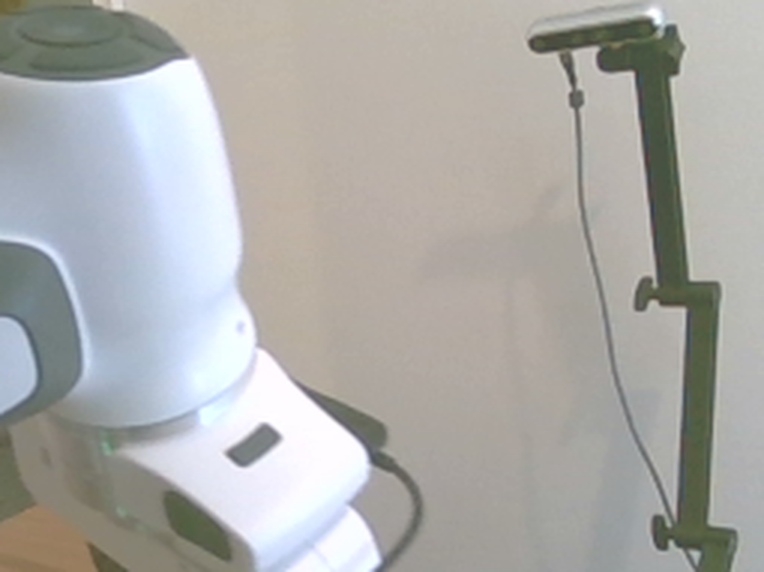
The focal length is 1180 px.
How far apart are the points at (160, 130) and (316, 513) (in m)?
0.145
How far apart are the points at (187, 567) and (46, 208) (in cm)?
18.3
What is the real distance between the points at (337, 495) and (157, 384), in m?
0.076
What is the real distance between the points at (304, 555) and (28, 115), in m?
0.183
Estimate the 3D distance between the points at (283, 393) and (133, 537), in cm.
10.9
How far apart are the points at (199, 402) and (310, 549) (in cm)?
6.7
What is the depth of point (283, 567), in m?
0.421
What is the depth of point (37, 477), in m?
0.555
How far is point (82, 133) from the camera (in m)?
0.355
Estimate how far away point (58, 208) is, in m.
0.365
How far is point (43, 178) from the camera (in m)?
0.360
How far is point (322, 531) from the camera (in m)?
0.432
